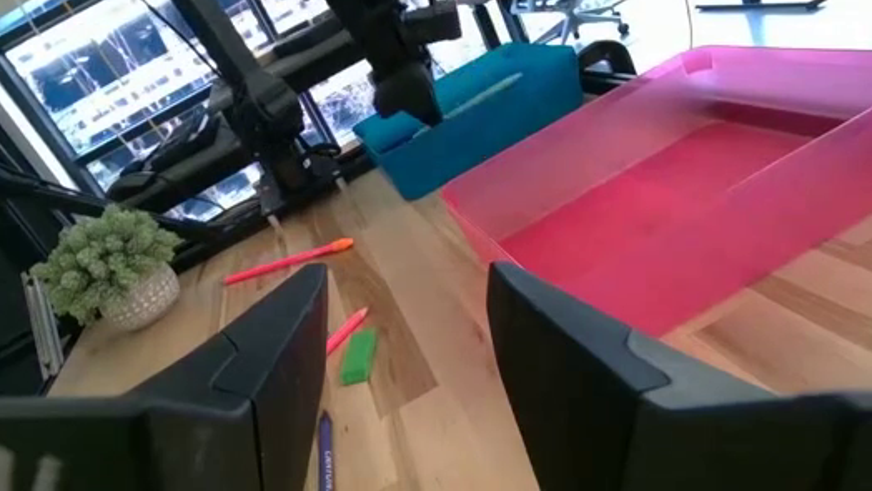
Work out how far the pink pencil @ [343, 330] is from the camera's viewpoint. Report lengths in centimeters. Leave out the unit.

45.5

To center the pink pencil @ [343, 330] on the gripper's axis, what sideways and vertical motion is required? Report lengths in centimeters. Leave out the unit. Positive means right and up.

[-2.6, -21.2]

